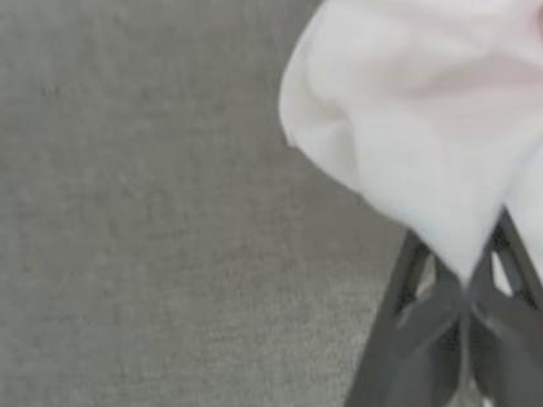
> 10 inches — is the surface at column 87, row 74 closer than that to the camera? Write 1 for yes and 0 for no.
1
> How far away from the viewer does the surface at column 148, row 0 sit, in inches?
I'd say 5.7 inches.
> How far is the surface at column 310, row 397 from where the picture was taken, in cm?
It's about 16.4 centimeters away.
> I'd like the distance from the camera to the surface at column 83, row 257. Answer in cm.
Roughly 16.1 centimeters from the viewpoint.
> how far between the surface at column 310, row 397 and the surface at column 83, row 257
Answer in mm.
Estimated: 61 millimeters.
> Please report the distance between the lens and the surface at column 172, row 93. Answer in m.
0.148 meters or so.
